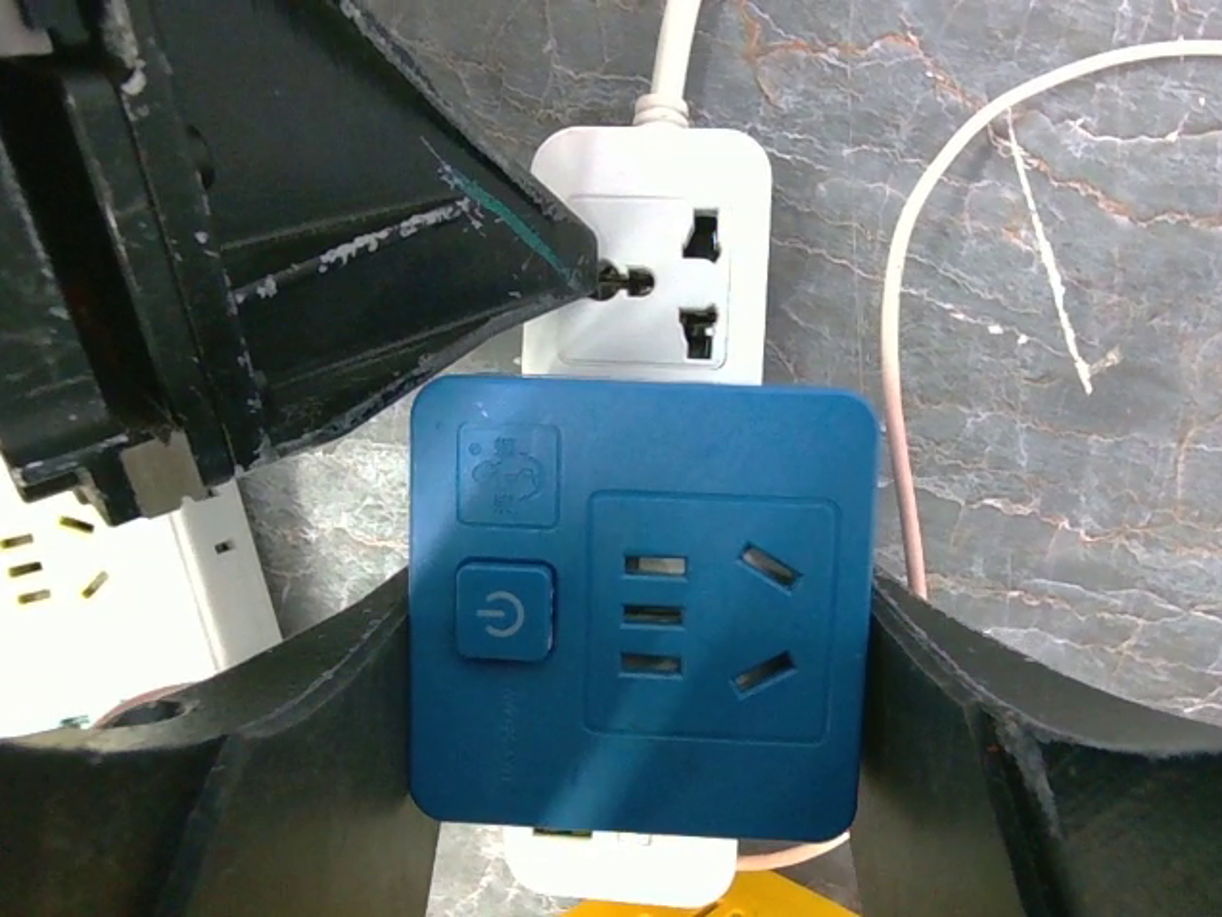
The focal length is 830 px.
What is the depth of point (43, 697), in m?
0.182
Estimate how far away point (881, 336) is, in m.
0.200
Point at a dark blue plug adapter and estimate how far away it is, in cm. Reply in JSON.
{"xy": [641, 564], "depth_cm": 10.8}
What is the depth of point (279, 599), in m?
0.210
